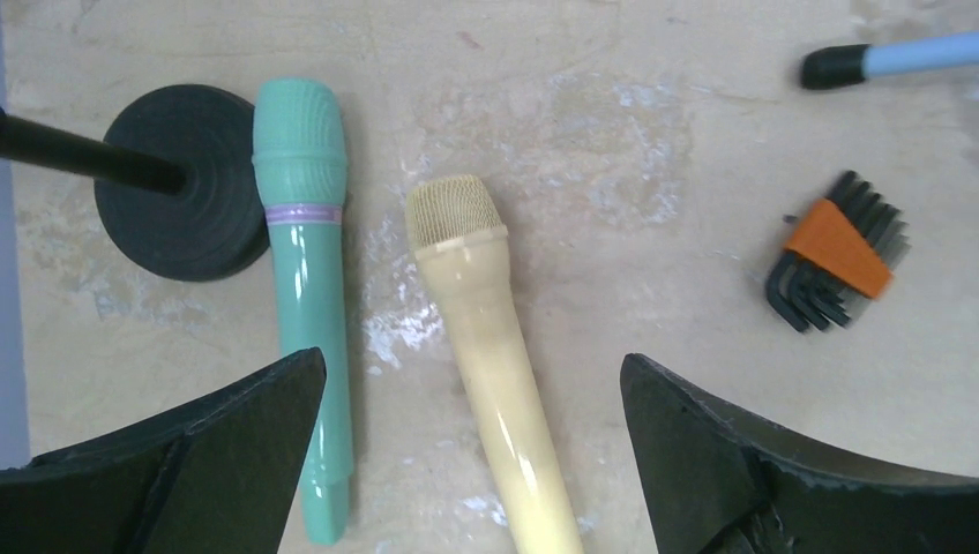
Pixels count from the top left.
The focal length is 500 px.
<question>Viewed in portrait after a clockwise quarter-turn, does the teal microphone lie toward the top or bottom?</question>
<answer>Top.</answer>
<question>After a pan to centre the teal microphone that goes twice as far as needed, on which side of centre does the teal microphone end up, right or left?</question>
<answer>Right.</answer>
